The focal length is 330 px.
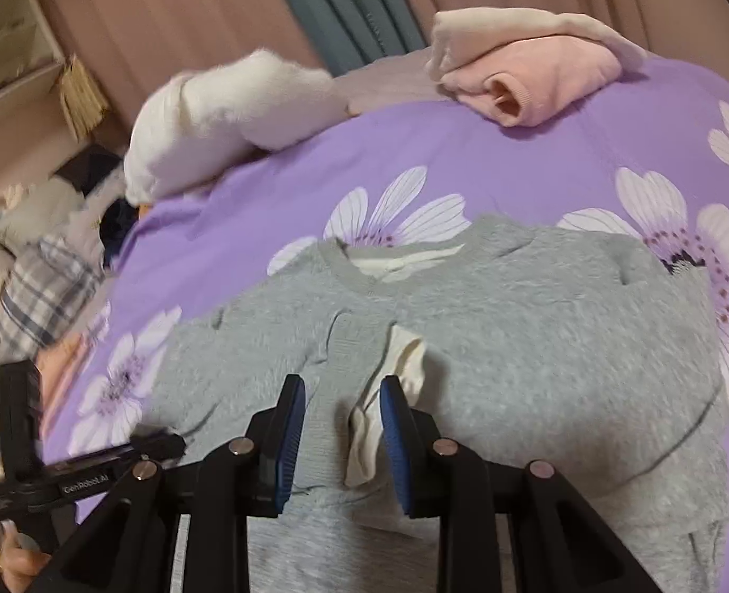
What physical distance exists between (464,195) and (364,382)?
199mm

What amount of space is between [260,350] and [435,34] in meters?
0.425

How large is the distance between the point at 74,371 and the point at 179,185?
1.295 feet

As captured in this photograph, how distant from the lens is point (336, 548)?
12.5 centimetres

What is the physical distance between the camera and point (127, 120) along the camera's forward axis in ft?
3.631

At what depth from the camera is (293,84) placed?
1.140ft

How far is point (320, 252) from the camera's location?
309 mm

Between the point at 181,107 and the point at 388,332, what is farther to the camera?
the point at 181,107

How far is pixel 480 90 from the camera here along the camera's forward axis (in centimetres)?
29.3

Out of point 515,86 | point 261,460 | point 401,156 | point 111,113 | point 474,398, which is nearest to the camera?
point 261,460

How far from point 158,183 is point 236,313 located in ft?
1.115

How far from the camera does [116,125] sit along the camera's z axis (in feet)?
3.658

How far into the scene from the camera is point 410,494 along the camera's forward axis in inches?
2.60

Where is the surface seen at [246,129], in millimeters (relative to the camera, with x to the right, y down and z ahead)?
(-157, -228, 379)

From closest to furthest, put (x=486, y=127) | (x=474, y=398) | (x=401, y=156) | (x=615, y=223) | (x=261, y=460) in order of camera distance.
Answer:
(x=261, y=460)
(x=474, y=398)
(x=615, y=223)
(x=486, y=127)
(x=401, y=156)

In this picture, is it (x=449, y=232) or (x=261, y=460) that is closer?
(x=261, y=460)

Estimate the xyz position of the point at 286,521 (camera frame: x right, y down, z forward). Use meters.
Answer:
(-0.041, 0.124, 0.144)

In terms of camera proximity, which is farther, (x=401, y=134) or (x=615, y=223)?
(x=401, y=134)

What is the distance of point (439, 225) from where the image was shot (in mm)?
278

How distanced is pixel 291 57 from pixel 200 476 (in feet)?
4.281

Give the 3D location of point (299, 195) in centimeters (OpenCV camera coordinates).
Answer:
(-8.5, -13.4, 40.9)

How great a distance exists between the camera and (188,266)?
451 millimetres

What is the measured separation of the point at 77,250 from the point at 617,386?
1171mm
